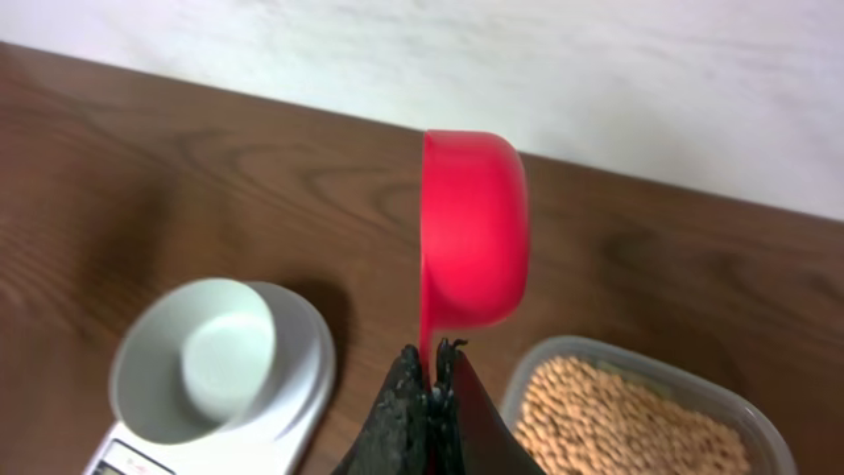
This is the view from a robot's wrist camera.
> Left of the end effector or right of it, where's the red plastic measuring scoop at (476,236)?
Pretty sure it's right.
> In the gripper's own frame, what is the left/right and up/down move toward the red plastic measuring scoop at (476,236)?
You'd move 1.3 cm right and 3.1 cm up.
